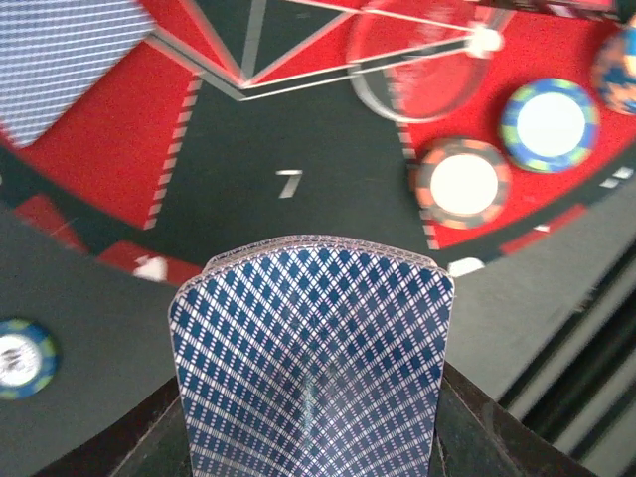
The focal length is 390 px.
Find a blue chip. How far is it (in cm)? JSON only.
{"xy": [551, 116], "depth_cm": 17.0}
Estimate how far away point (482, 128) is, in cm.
18.3
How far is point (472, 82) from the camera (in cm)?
17.8
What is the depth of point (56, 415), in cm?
20.1
